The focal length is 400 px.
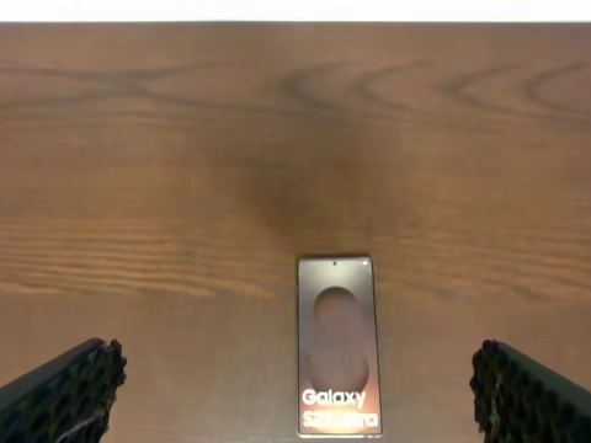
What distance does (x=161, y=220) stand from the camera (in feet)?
1.406

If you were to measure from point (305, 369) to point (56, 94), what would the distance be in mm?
432

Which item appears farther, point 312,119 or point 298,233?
point 312,119

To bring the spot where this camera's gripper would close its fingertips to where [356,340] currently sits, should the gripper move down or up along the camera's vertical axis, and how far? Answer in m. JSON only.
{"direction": "down", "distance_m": 0.080}

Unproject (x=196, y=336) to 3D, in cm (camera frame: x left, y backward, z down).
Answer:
(9.7, -39.2, 11.3)

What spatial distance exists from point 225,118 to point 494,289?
0.346 m

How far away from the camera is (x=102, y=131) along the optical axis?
1.519 feet

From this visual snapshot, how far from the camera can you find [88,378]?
0.084 m

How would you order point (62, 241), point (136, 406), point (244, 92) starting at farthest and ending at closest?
1. point (244, 92)
2. point (62, 241)
3. point (136, 406)

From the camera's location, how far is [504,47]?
49.2cm

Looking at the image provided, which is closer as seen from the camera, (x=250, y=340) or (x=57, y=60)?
(x=250, y=340)

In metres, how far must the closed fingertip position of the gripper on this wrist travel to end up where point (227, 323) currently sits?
0.315

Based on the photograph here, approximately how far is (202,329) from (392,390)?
0.191 metres

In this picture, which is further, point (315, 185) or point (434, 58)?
point (434, 58)

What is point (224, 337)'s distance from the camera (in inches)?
15.40

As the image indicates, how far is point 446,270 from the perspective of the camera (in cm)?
40.9

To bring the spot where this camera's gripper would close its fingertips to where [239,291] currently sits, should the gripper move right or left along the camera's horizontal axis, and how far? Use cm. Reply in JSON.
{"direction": "left", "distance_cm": 5.6}

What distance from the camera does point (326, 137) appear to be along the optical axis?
45.8cm

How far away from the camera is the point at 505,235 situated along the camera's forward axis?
1.374 ft

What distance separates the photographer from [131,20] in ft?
1.677

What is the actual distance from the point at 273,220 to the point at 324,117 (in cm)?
13.8

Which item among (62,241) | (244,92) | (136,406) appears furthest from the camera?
(244,92)

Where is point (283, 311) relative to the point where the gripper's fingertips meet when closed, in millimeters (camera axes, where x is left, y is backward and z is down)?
(11, -302, 56)

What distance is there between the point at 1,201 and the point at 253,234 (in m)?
0.281

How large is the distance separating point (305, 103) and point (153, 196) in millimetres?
204

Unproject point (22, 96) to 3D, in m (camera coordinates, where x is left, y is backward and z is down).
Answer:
(0.329, -0.479, -0.151)

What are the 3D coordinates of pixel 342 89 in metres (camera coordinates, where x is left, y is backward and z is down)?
(-0.056, -0.477, -0.158)
